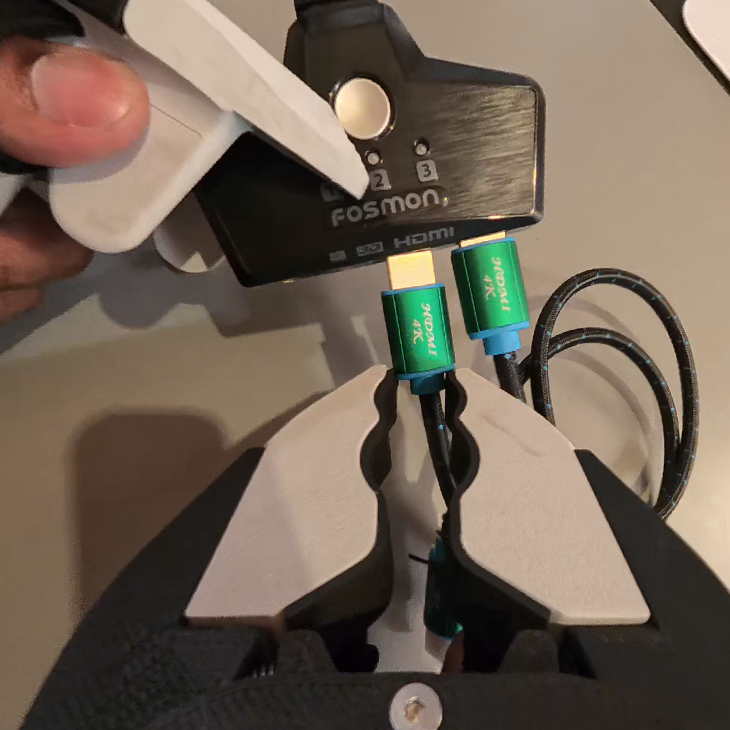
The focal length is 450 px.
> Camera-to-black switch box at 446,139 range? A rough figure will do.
12 cm.
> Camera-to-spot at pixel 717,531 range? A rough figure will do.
19 cm.
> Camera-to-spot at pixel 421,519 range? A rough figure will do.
18 cm.
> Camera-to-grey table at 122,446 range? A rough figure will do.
18 cm.
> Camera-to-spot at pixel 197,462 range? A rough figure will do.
18 cm.
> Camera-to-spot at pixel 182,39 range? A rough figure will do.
10 cm.
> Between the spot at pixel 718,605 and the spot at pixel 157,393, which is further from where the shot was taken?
The spot at pixel 157,393.
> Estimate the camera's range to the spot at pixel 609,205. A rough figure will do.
25 cm.
